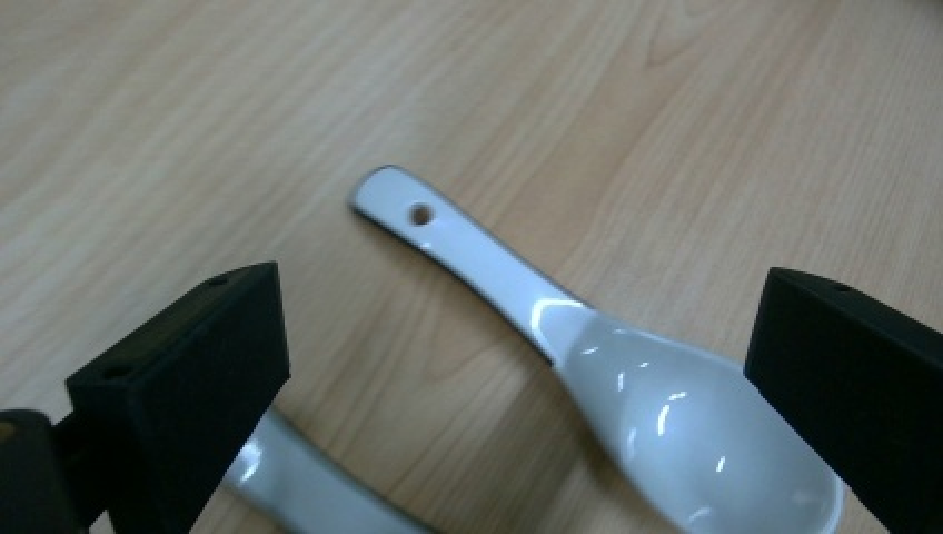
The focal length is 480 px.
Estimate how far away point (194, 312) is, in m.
0.068
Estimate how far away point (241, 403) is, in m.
0.074
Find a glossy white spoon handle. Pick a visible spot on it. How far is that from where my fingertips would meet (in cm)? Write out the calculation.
Where the fingertips would meet: pixel (512, 299), depth ~ 11.4 cm
Glossy white spoon handle: pixel (396, 201), depth ~ 12.6 cm
Ahead = object depth - fingertip depth = 12.6 - 11.4 = 1.2 cm
Right of the fingertips ~ -2.9 cm
Down from the fingertips ~ -2.5 cm
Total distance = sqrt(ahead**2 + right**2 + down**2) = sqrt(1.2**2 + (-2.9)**2 + (-2.5)**2) = 4.0 cm
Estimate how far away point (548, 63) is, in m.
0.156
